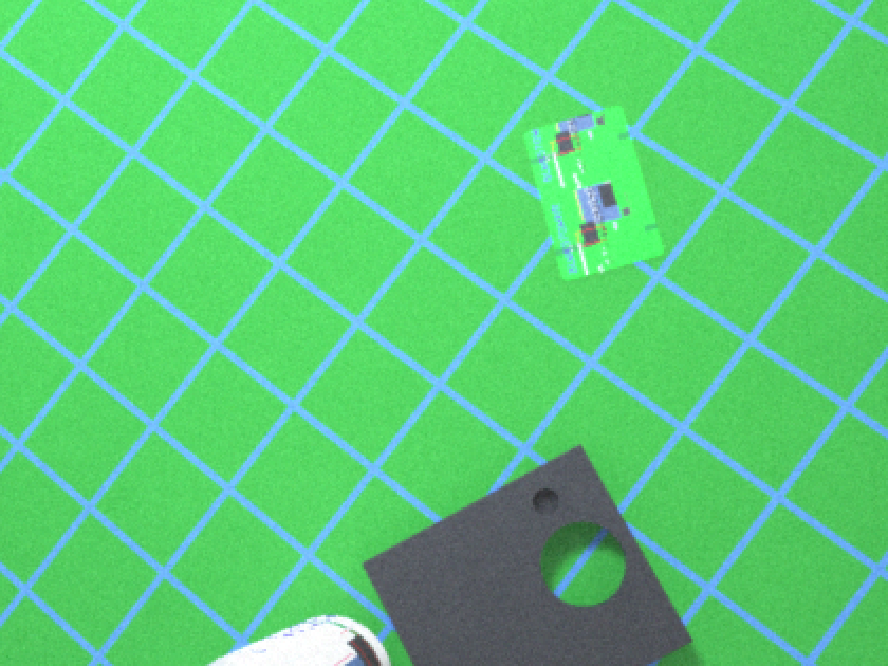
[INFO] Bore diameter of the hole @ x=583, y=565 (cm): 4
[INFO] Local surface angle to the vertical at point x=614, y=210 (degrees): 90
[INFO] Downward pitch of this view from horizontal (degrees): 76
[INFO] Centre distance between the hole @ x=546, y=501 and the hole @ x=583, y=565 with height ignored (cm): 4
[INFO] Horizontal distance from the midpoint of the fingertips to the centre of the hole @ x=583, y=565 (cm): 3
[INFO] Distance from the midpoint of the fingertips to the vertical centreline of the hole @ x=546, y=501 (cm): 5
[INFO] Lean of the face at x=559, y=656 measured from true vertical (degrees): 90
